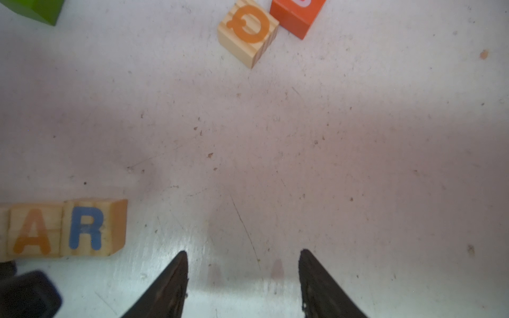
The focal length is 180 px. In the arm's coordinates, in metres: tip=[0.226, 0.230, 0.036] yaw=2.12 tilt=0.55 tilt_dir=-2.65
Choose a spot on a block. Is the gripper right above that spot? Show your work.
Block: pixel (94, 219)
Going straight down, the gripper lands at: (245, 240)
Error right in the picture ≈ -0.094 m
Error up in the picture ≈ 0.015 m
Picture right, in the arm's axes = (cos(yaw), sin(yaw)) = (cos(2.12), sin(2.12)) = (-0.522, 0.853)
Picture up, in the arm's axes = (-sin(yaw), cos(yaw)) = (-0.853, -0.522)
Move = error right · picture right + error up · picture up = -0.094 · (-0.522, 0.853) + 0.015 · (-0.853, -0.522) = (0.036, -0.088) m
New position = tip + move = (0.226, 0.230) + (0.036, -0.088) = (0.262, 0.142) m
Length of the move = √(0.036² + (-0.088)²) = 0.095 m
Lined up (within 0.02 m)? 0.095 ≥ 0.02, so no
